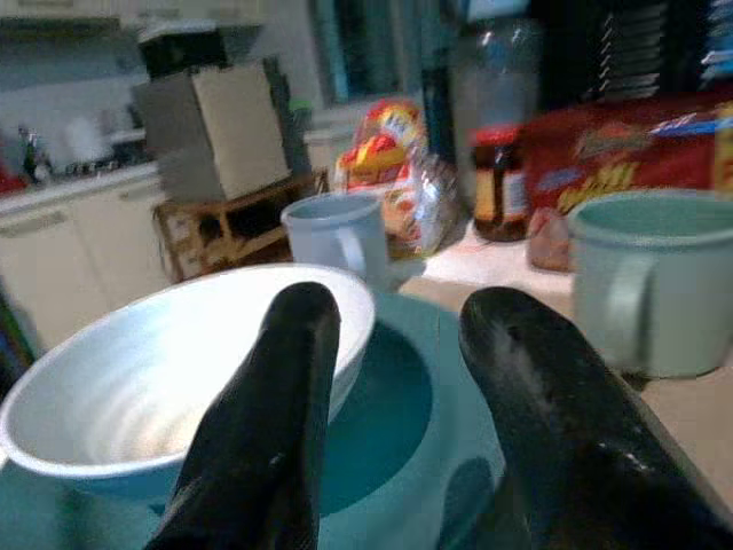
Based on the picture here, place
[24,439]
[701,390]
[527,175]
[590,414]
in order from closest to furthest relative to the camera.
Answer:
[590,414] < [24,439] < [701,390] < [527,175]

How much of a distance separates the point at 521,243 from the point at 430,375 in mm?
249

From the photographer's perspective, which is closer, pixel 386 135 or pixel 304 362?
pixel 304 362

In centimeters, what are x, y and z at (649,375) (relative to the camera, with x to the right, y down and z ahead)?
(14.0, 5.1, 22.6)

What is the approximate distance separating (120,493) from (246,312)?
0.417ft

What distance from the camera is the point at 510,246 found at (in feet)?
1.40

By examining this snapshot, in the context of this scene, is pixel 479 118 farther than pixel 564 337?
Yes

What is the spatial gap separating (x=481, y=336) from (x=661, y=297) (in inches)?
6.45

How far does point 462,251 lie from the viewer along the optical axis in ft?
1.43

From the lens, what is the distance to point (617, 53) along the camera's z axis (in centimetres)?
43.4

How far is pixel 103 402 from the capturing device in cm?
21.9

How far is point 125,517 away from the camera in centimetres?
18.8

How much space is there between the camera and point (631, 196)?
0.866 feet

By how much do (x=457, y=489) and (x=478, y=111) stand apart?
0.38m

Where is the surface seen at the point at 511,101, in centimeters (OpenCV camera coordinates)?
(13.9, -16.1, 43.7)

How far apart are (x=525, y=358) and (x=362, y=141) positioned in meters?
0.39

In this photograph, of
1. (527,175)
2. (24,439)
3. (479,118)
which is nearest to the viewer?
(24,439)

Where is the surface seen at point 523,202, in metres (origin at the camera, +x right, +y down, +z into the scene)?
(0.141, -0.061, 0.411)

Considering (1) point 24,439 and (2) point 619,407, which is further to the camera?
(1) point 24,439

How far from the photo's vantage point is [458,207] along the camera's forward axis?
0.47m

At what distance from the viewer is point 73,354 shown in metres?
0.22

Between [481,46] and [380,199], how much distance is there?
0.20 meters

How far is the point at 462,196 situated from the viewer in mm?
462
